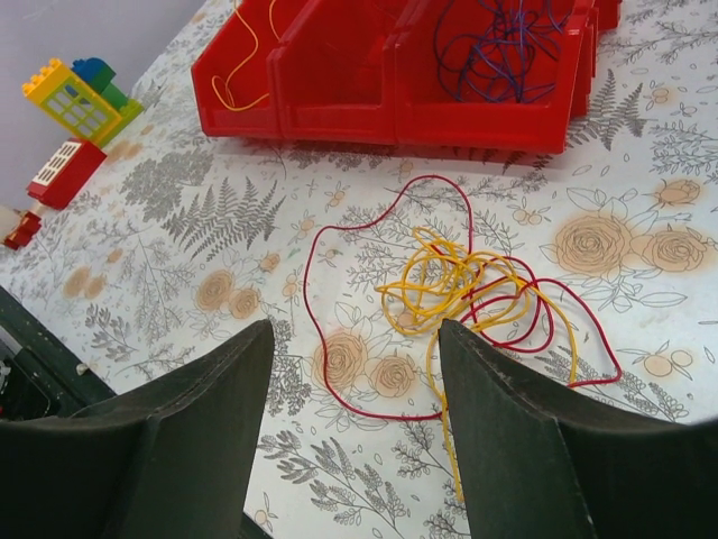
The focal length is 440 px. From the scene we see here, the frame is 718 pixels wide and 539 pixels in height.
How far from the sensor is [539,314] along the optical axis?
0.238 meters

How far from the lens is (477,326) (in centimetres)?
26.3

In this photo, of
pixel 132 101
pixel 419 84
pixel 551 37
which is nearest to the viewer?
pixel 419 84

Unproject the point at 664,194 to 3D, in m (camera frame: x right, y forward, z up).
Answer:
(0.178, 0.255, 0.047)

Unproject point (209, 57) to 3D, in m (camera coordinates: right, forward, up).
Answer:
(-0.152, 0.442, 0.219)

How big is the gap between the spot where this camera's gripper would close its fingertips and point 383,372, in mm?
133

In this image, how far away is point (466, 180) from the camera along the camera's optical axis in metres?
0.322

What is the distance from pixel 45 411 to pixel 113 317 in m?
0.098

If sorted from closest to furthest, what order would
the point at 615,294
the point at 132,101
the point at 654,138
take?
the point at 615,294 → the point at 654,138 → the point at 132,101

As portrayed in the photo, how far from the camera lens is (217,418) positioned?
0.092m

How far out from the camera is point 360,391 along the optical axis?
0.275 meters

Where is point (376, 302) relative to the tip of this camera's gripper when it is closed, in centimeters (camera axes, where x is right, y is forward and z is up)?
(1.3, 15.3, 0.0)

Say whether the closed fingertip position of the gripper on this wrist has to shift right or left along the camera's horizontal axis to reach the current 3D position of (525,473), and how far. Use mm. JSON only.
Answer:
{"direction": "right", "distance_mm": 29}

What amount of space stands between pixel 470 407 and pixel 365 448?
0.534 feet

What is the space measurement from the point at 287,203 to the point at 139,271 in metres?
0.174

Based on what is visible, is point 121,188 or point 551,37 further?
point 121,188

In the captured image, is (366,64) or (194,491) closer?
(194,491)

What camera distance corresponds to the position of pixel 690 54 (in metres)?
0.295

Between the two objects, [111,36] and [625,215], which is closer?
[625,215]

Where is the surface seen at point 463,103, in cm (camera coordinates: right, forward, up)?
(7.0, 29.4, 11.4)

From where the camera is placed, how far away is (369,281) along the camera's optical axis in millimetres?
314

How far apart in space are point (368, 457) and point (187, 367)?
17.9 centimetres

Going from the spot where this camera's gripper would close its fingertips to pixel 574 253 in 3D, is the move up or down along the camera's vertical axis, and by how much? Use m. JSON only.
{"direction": "up", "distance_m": 0.032}

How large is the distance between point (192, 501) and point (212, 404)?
1.8cm

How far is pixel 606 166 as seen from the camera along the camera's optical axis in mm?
279

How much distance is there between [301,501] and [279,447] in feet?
0.119

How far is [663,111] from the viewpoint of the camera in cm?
28.1
